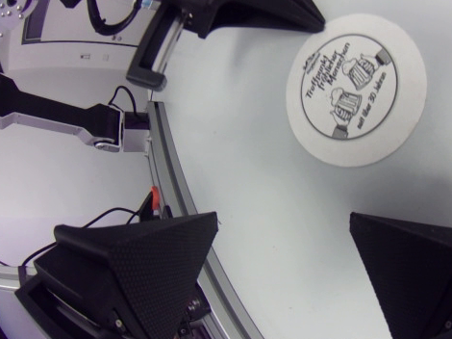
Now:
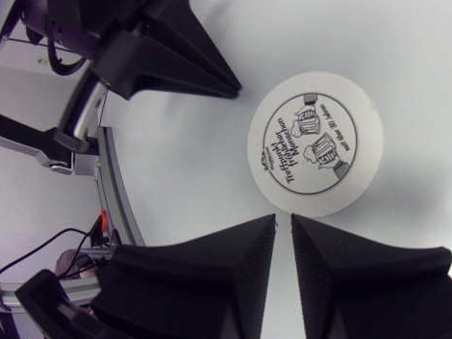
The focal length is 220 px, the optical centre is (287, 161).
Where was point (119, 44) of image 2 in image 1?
out of view
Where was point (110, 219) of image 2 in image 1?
[161, 195]
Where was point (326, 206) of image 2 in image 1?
[451, 160]
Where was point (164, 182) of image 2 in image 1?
[228, 147]
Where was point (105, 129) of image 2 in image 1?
[156, 104]
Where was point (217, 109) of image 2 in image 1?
[296, 52]
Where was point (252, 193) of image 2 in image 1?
[350, 147]
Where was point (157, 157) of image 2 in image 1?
[218, 120]
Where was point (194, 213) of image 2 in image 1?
[267, 180]
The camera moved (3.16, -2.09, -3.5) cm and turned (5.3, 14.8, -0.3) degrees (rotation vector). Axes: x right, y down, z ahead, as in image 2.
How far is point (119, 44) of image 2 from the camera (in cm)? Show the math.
Same point in image 1: out of view, so can't triangulate
Estimated depth ~ 8.3 cm
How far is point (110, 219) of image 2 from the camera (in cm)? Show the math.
Same point in image 1: (161, 195)
Lens distortion: too large to triangulate
Estimated depth ~ 26.9 cm
